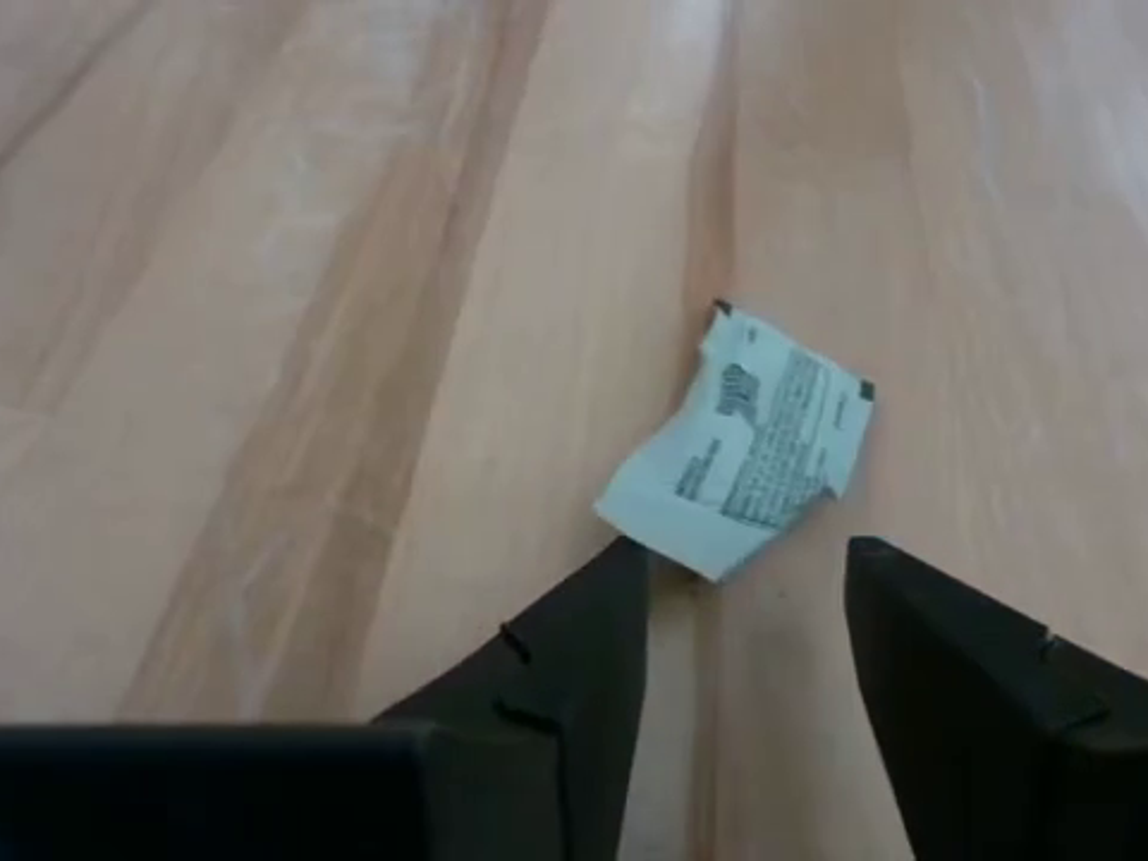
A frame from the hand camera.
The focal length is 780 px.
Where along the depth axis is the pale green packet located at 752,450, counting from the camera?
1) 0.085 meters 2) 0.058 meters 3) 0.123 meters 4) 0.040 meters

3

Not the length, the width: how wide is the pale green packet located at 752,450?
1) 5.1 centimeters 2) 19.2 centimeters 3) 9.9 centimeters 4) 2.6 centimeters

4

